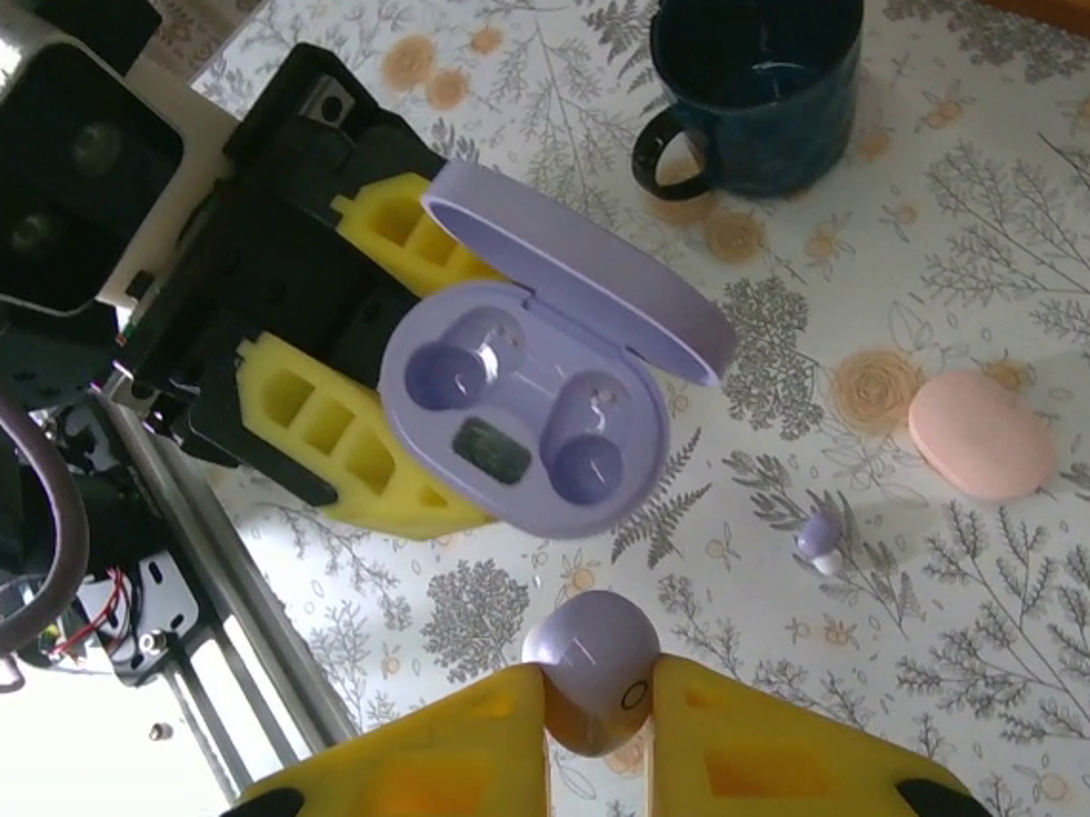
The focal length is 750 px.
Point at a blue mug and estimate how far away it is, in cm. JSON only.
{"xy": [753, 37], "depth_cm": 36.8}
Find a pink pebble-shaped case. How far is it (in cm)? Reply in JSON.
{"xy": [972, 427], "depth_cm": 30.4}
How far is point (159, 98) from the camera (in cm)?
15.0
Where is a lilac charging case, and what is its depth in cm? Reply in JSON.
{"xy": [519, 389], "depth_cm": 14.2}
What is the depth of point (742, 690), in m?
0.081
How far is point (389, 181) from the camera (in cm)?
15.9
